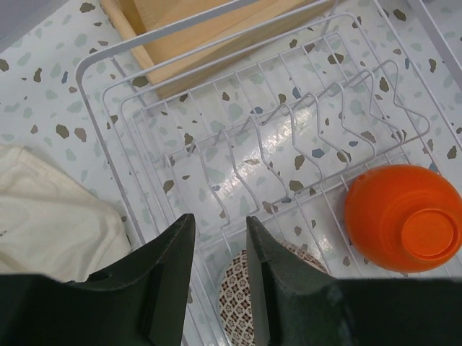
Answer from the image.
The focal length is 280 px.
> How far should you strafe to line up with the dish rack at (268, 140)? Say it as you would aloud.
Right: five centimetres
> How much further along its pointing direction must the tool tip go to reach the level of the dish rack at (268, 140)? Say it as you would aloud.
Eighteen centimetres
> how far do the fingers have to go forward to get to the orange bowl at (403, 209)
Say it as you would aloud.
Six centimetres
> whats the distance to the white cloth at (63, 234) from the gripper fingers
Say it as you would aloud.
Twenty-three centimetres
> The orange bowl at (403, 209): left or right of the hand?
Right
